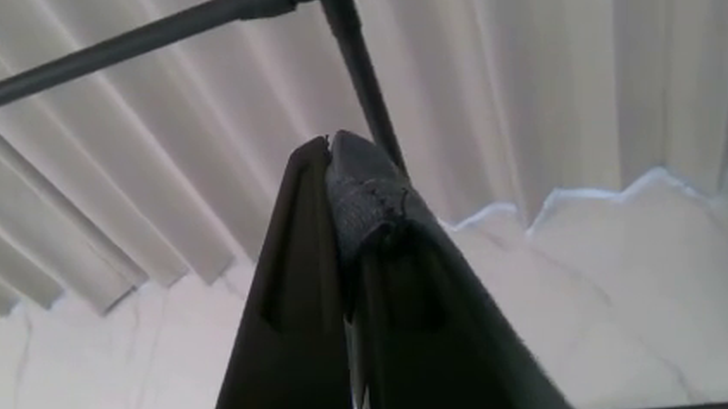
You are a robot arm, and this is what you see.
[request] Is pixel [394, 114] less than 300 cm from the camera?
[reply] yes
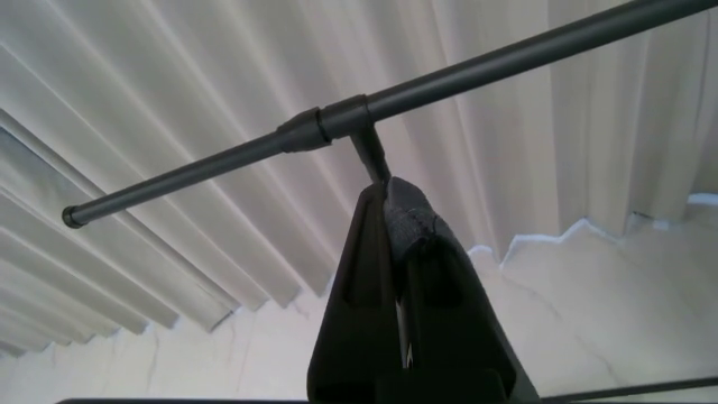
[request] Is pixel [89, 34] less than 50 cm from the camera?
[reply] no
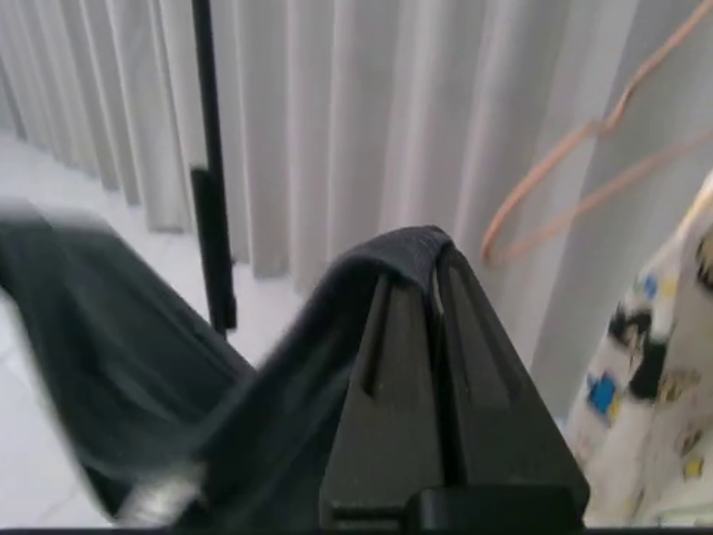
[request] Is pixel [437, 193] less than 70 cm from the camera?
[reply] no
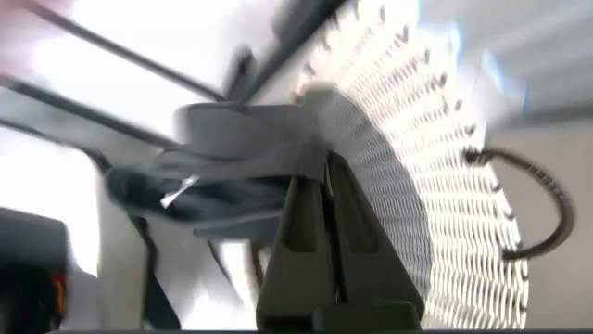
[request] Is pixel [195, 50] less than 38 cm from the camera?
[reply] no
